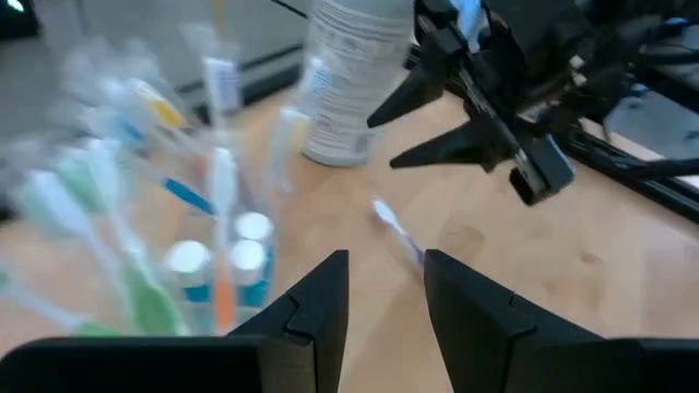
Q: In this picture, how far from the camera is the point at (151, 114)? A rough figure will do. Don't use digits.
A: eighteen centimetres
Q: In this picture, how far from the camera is the point at (114, 74)? A rough figure will do. Don't use digits.
A: seventeen centimetres
Q: In this picture, how far from the camera is the point at (135, 254)? A rough figure will do. Don't use digits.
A: seventeen centimetres
Q: In this picture, how far from the camera is the point at (571, 367)? A rough figure will do. Don't use digits.
A: four centimetres
Q: In this picture, how far from the camera is the point at (409, 169)? A rough figure will do. Don't use digits.
A: forty-six centimetres
Q: In this picture, how far from the camera is the point at (526, 335)? A rough figure will do. Don't use digits.
A: six centimetres
Q: How far off is the point at (176, 254) from whoever took this picture? A rough figure will do. Don't use digits.
A: twenty-one centimetres
Q: Find the distance between the point at (526, 335) and the point at (114, 74). A rough figure will do. Don't use digits.
A: twenty centimetres
